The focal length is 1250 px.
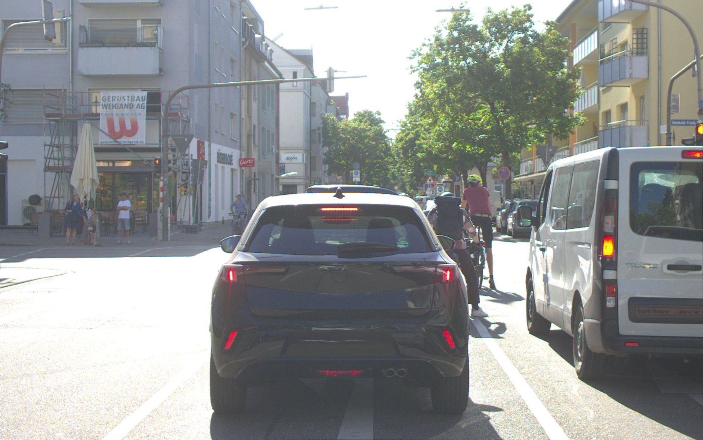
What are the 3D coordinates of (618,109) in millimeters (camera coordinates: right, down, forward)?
(13073, -5100, 60771)

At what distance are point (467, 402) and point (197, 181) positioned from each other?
43001mm

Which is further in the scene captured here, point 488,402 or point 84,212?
point 84,212

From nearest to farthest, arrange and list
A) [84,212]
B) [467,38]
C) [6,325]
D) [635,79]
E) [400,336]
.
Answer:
[400,336] → [6,325] → [84,212] → [635,79] → [467,38]

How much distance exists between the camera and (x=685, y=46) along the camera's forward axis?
4991cm

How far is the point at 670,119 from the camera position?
50.0 m

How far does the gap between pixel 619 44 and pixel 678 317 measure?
52.3 metres

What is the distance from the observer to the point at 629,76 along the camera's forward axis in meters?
51.5

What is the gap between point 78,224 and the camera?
41489 millimetres

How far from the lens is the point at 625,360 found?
400 inches

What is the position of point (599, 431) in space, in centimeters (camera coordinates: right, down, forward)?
(164, 141, 825)

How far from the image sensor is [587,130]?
71.2 m

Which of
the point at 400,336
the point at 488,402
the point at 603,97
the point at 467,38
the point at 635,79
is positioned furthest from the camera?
the point at 603,97

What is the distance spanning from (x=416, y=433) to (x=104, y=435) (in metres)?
2.00

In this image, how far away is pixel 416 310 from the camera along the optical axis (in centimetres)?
814

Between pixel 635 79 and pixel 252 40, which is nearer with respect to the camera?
pixel 635 79

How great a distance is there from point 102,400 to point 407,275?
269 cm

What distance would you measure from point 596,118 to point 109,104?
107ft

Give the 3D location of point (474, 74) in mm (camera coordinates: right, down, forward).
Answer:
(5758, -6417, 57651)

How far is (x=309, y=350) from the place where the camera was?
795 cm

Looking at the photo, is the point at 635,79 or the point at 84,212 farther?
the point at 635,79

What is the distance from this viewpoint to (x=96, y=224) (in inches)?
1716

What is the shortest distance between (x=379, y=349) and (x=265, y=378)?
2.51 feet
